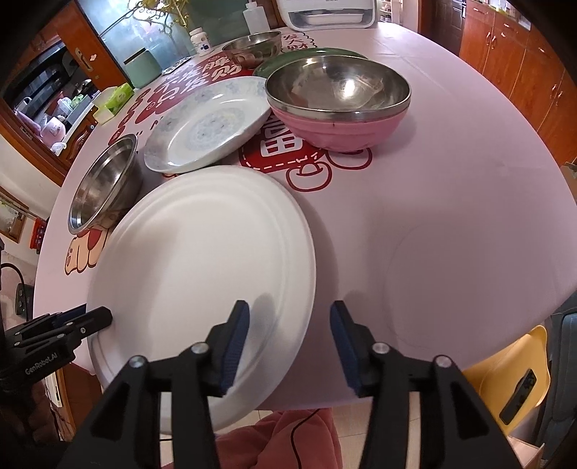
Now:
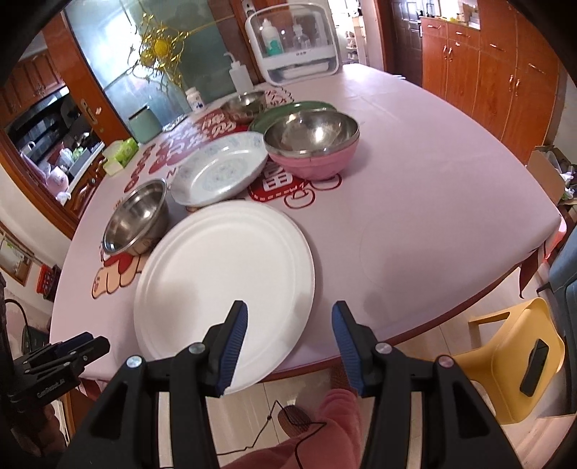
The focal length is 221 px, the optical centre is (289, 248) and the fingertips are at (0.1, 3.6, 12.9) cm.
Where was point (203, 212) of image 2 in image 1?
[176, 182]
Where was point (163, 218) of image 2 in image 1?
[131, 186]
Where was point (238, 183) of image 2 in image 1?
[227, 142]
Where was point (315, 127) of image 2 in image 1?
[344, 79]
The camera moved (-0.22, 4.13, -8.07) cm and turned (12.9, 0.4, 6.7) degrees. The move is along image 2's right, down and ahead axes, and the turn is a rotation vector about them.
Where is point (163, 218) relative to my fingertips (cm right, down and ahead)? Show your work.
In image 1: (131, 186)
Lens distortion: too large to triangulate
Estimated depth ≈ 28.8 cm
Right of the camera ≈ -18.8 cm
Down from the camera ≈ -4.4 cm
Offset = (right, down, depth) − fingertips = (-18.8, -4.4, 28.8) − (0.1, 3.6, 12.9) = (-18.9, -8.0, 15.9) cm
Between the fingers? no
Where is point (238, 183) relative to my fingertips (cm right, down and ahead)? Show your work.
In image 1: (227, 142)
Lens distortion: too large to triangulate
Estimated depth ≈ 27.9 cm
Right of the camera ≈ -6.8 cm
Down from the camera ≈ -8.6 cm
Offset = (right, down, depth) − fingertips = (-6.8, -8.6, 27.9) − (0.1, 3.6, 12.9) = (-6.9, -12.2, 15.0) cm
Between the fingers? no
